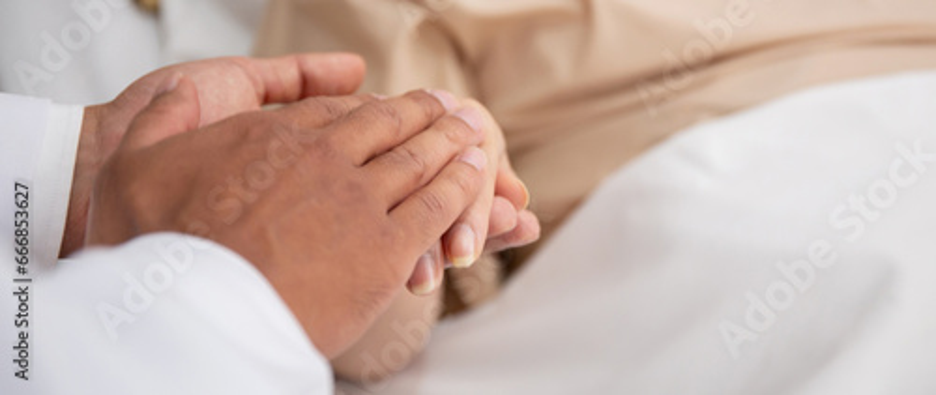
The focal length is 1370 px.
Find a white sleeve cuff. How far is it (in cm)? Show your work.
Pixel: (55, 178)
Endpoints: (43, 264), (66, 105)
Span in pixels = √((66 − 43)² + (264 − 105)²) = 161 px
Physical span ≈ 7.5 cm
Distance = focal length × physical span / span in pixels = 1370 × 7.5 / 161 = 63.8 cm
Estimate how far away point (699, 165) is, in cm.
74.8
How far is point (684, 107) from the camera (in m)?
0.796
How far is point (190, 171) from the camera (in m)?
0.564
